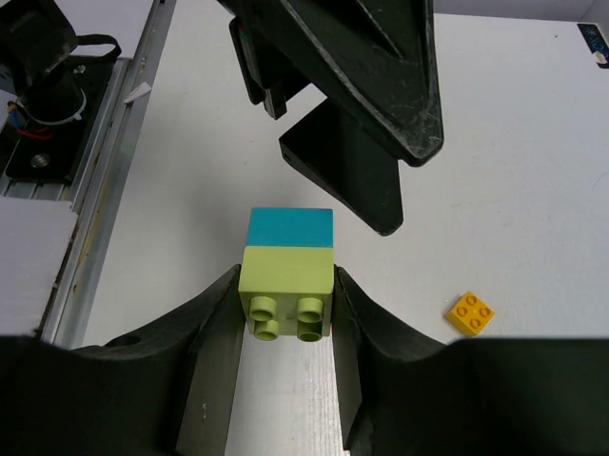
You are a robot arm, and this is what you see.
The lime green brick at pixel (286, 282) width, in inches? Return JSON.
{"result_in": 1.2}
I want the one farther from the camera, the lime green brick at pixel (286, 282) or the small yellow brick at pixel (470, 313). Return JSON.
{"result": "small yellow brick"}
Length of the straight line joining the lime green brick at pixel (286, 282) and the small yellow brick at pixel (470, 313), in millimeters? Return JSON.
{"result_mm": 295}
